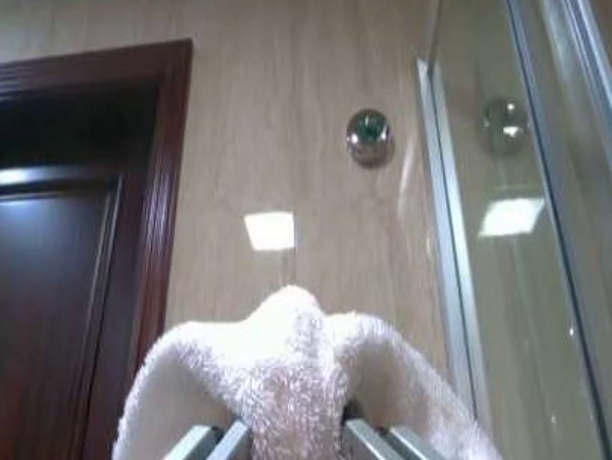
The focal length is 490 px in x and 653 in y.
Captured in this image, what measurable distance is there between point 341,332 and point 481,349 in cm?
67.0

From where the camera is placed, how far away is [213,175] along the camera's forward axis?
104.3 centimetres

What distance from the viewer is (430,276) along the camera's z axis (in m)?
0.913

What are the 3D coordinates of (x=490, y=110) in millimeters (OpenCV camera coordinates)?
(273, -131, 755)

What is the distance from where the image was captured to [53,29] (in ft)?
4.190

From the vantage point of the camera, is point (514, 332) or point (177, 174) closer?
point (514, 332)

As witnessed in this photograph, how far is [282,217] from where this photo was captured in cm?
98.7

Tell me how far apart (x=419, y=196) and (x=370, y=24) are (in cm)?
38.1

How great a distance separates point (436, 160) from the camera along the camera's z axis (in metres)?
0.983

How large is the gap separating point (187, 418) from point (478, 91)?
2.421 ft

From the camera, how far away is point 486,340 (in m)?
0.789

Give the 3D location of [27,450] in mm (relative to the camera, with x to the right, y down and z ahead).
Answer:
(-559, 332, 919)

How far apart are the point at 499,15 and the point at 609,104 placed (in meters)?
0.227

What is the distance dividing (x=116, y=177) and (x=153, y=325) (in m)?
0.421

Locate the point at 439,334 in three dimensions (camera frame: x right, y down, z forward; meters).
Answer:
(0.230, 0.138, 0.864)

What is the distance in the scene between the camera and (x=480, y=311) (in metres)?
0.813

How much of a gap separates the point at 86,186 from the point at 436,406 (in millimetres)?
1167

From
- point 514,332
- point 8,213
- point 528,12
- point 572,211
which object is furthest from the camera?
point 8,213

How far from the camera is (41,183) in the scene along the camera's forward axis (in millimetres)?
1200

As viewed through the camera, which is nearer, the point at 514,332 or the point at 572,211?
the point at 572,211

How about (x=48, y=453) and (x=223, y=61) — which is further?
(x=223, y=61)

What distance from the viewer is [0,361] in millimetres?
1005

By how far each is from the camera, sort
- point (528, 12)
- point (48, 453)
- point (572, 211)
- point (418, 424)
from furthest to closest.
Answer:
point (48, 453) → point (528, 12) → point (572, 211) → point (418, 424)
